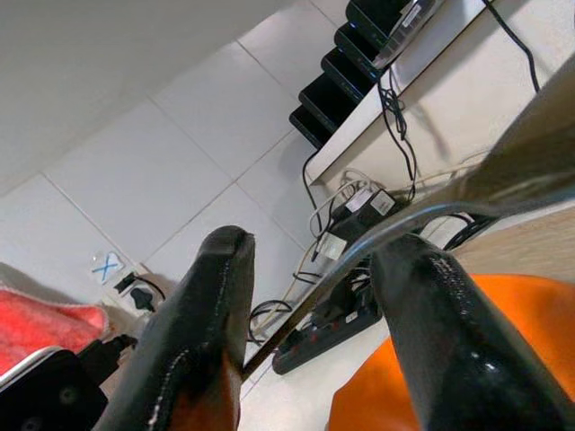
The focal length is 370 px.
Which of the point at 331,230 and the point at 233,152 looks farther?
the point at 233,152

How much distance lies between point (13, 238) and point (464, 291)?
2.949 feet

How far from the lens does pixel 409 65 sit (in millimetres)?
494

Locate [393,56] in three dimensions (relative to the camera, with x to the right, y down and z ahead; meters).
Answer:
(0.140, -0.200, 0.464)

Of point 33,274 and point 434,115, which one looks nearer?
point 434,115

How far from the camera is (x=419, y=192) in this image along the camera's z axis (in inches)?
27.05

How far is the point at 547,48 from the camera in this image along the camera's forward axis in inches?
15.20

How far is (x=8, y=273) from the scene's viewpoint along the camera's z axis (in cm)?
72.0

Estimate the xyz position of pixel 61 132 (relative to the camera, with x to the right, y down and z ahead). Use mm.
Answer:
(-510, -177, 817)

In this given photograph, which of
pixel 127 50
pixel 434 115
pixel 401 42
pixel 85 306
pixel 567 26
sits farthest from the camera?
pixel 127 50

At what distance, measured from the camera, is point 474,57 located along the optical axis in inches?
17.66

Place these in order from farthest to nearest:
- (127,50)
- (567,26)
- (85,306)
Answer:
(127,50), (85,306), (567,26)

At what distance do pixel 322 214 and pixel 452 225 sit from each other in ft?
1.18

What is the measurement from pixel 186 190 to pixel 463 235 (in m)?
0.59

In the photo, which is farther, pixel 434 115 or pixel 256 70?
pixel 256 70

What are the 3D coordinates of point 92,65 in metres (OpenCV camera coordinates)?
(-0.463, -0.349, 0.864)

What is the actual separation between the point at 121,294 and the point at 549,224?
0.74m

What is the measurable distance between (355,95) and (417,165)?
183 mm

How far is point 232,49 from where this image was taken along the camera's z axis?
96.3 cm

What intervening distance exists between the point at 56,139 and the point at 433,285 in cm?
93.8

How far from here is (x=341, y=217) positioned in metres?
0.73

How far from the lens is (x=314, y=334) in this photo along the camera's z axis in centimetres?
62.4

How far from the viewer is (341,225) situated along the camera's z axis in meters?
0.71
